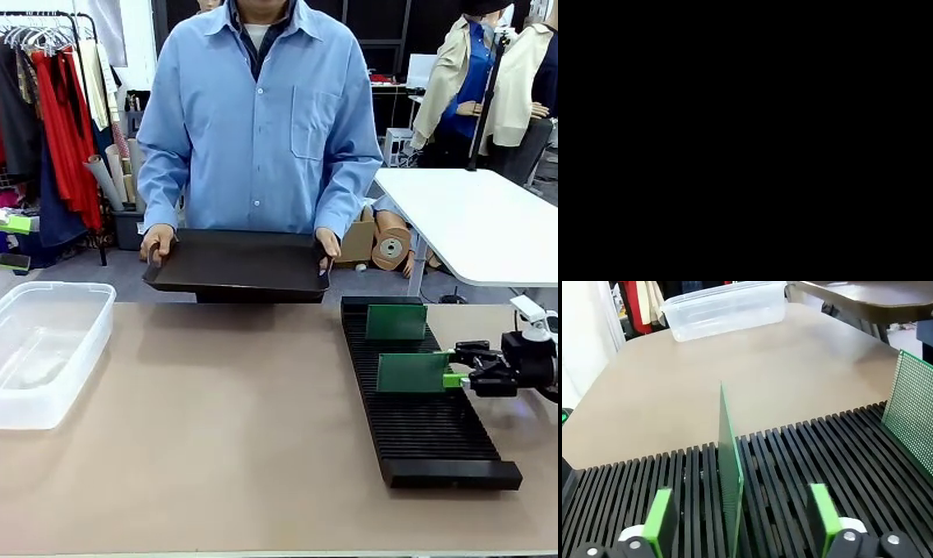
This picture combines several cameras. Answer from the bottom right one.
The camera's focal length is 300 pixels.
**Does the camera see the point at (649, 281) at a greater distance than the black rack located at (819, 456)? Yes or no?**
Yes.

**Could you work out the distance between the point at (778, 526) and the point at (649, 281)? In centimetres, please. A rough figure will do. Spell it out.**
One hundred ninety-three centimetres.

**What's the z-distance of the point at (714, 469) from the camera? In centimetres, please. A rough figure will do. Spell it out.**
Twenty-five centimetres.

**Camera distance of the point at (778, 526)? In centimetres, please. A rough figure will do. Spell it out.**
Nineteen centimetres.

